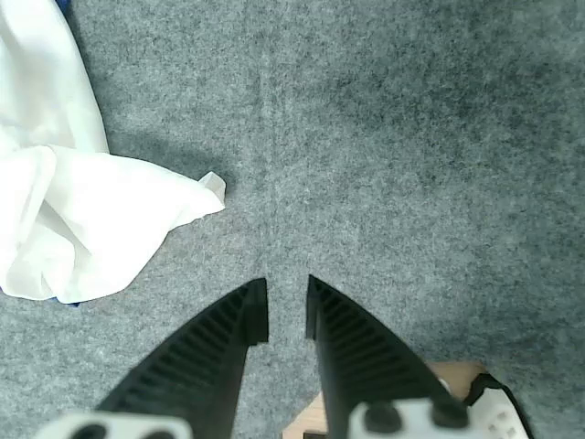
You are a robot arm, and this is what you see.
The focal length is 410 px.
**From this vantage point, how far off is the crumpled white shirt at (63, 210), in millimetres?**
210 mm

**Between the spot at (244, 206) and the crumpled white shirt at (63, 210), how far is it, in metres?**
0.091 m

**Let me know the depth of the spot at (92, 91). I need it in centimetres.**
21.4 cm

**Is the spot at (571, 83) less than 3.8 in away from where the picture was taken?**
no

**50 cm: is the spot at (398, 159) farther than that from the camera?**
no

